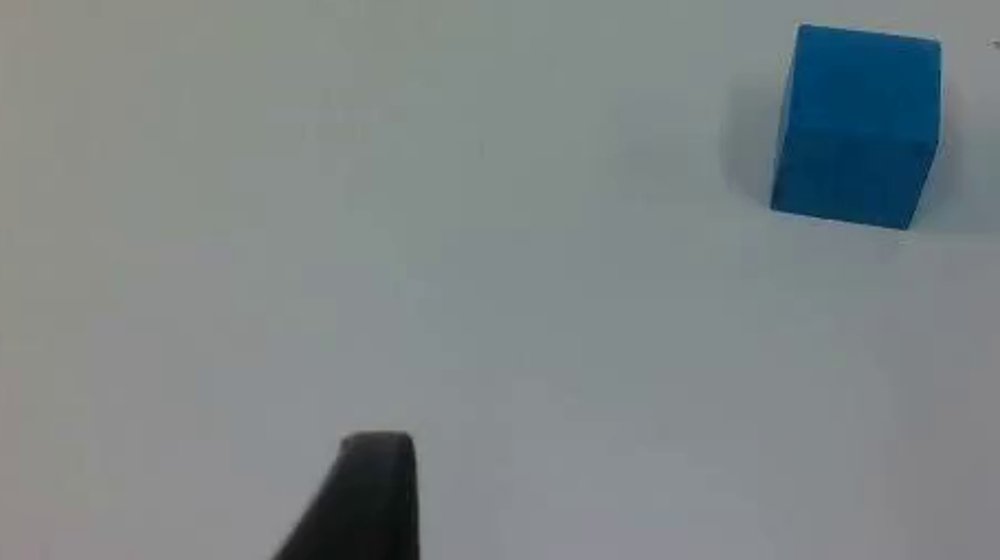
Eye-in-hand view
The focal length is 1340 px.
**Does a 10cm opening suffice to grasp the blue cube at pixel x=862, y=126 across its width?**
yes

